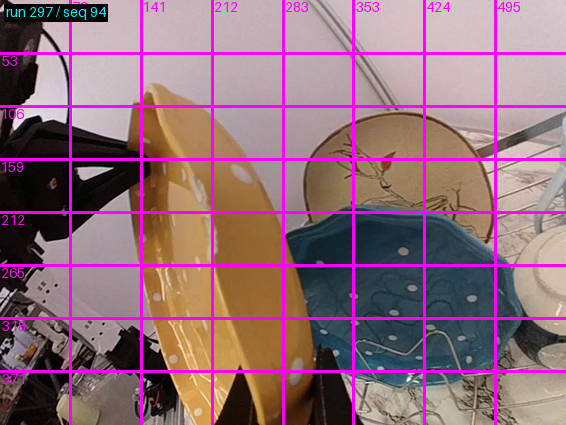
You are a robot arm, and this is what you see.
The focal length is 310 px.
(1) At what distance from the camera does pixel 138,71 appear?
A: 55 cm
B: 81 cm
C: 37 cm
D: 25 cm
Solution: A
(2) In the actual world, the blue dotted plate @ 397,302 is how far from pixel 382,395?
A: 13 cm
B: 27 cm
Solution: A
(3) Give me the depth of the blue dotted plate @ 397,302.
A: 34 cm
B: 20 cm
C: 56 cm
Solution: B
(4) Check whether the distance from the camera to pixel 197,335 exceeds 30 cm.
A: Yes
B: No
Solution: B
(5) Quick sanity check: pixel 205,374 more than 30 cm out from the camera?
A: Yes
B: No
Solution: B
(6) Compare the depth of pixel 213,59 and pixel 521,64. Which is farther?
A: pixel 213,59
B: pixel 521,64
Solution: A
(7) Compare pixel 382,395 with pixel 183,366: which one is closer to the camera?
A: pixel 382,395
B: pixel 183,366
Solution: B
